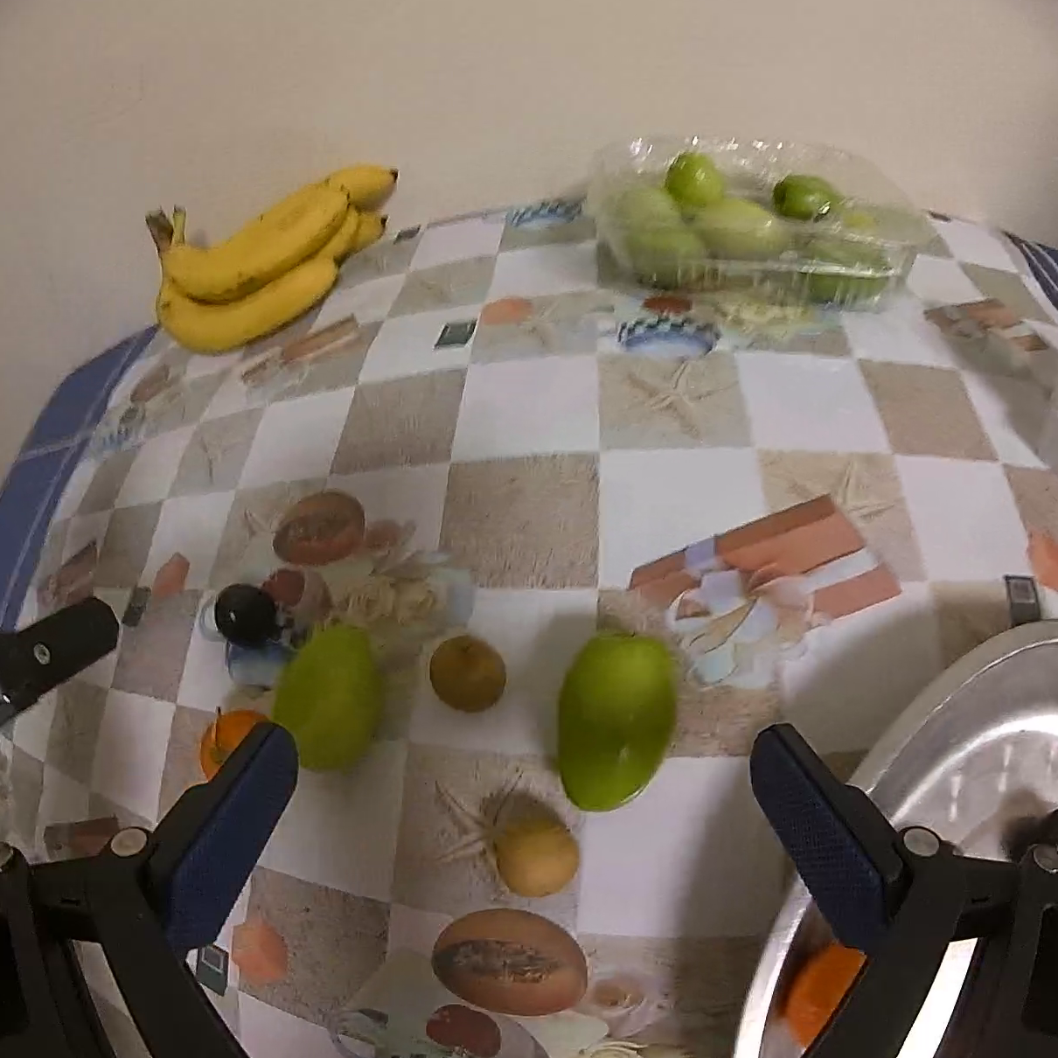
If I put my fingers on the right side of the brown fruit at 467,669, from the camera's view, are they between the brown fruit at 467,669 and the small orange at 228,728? no
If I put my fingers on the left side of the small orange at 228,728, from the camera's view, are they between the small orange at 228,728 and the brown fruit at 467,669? no
